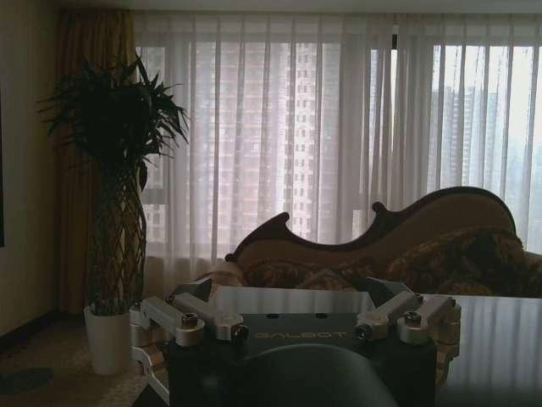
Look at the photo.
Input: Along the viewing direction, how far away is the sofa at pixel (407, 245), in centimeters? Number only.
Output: 183.8
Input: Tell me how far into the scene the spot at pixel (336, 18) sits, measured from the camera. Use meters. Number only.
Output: 2.452
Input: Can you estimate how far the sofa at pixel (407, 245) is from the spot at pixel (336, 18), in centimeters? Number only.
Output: 174.6
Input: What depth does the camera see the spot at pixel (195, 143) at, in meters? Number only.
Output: 2.527
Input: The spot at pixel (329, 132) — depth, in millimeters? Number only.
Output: 2497
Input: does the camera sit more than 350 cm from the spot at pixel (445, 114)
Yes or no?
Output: no
